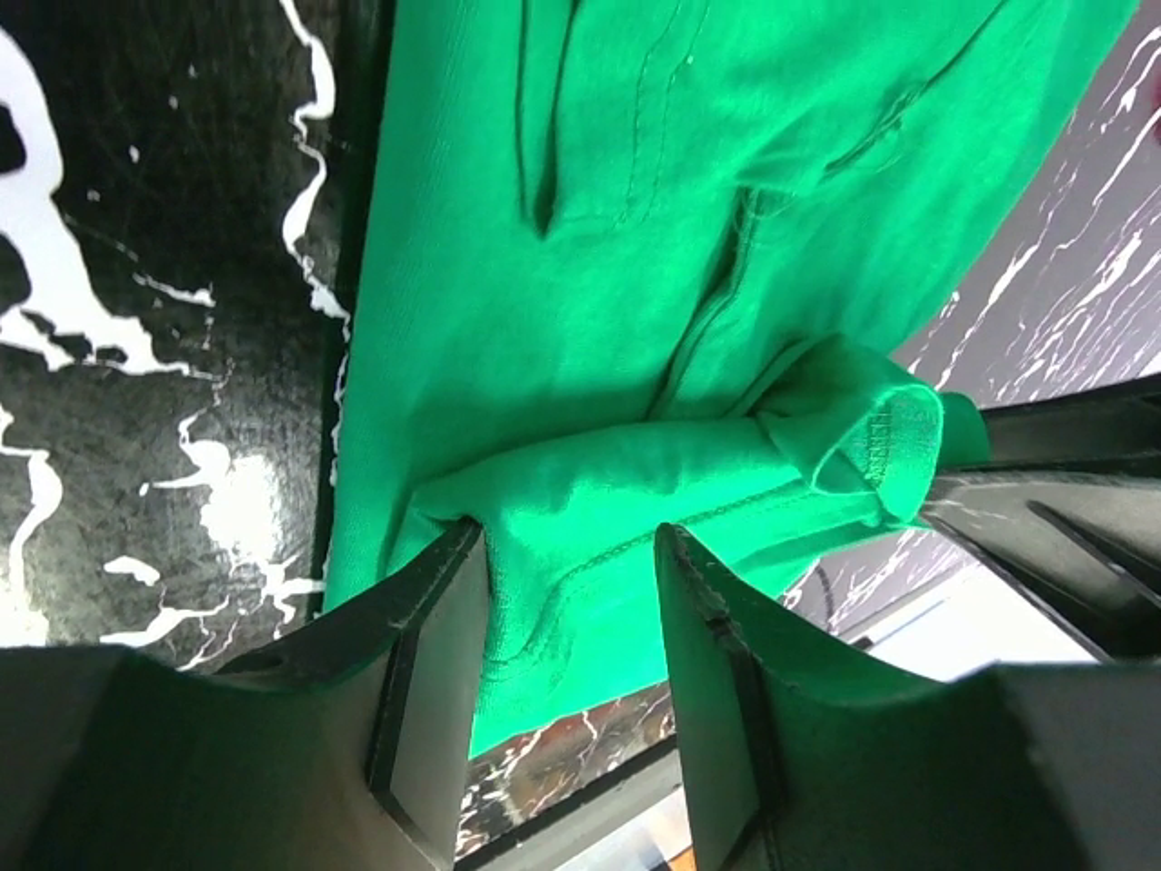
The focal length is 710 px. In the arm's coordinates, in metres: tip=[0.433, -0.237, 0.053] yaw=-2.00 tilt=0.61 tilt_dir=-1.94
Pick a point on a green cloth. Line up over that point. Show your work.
Green cloth: pixel (663, 227)
Spot straight below the gripper: (547, 501)
Error right in the picture ≈ 0.040 m
Error up in the picture ≈ 0.045 m
Picture right, in the arm's axes = (cos(yaw), sin(yaw)) = (cos(-2.00), sin(-2.00)) = (-0.416, -0.909)
Picture up, in the arm's axes = (-sin(yaw), cos(yaw)) = (0.909, -0.416)
Move = error right * picture right + error up * picture up = 0.040 * (-0.416, -0.909) + 0.045 * (0.909, -0.416) = (0.024, -0.055) m
Target = tip + move = (0.433, -0.237) + (0.024, -0.055) = (0.457, -0.292) m
Distance to move = sqrt(0.024^2 + (-0.055)^2) = 0.060 m
Lined up to begin with (within 0.02 m)? 0.060 >= 0.02, so no
